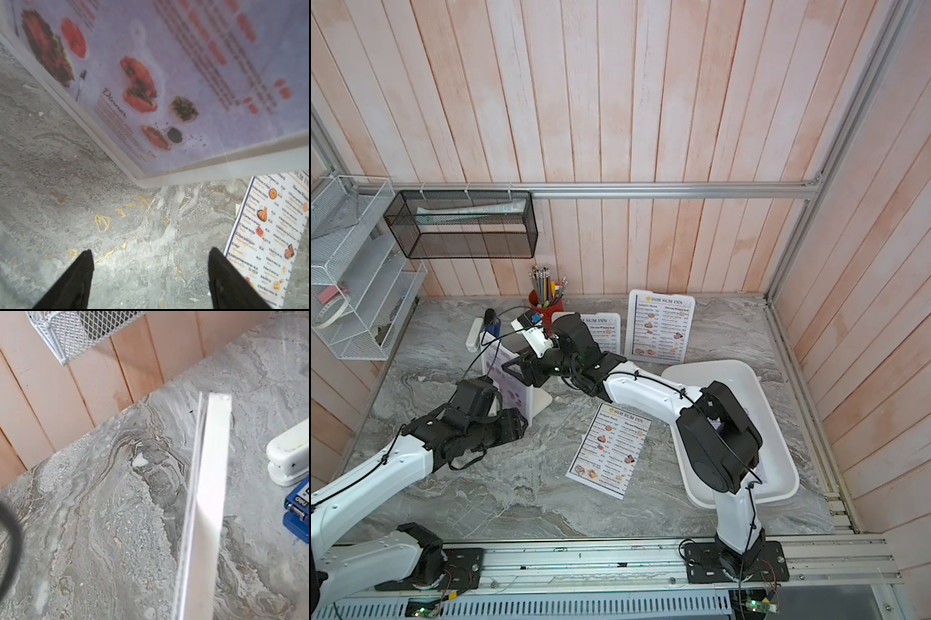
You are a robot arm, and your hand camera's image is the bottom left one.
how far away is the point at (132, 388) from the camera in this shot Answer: Its depth is about 24.0 inches.
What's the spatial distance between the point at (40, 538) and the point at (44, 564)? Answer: Around 1.4 inches.
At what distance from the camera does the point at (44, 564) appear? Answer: Looks like 15.9 inches.
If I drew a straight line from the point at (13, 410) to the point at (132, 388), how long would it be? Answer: That's roughly 7.0 inches.
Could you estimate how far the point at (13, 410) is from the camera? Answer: About 21.4 inches.
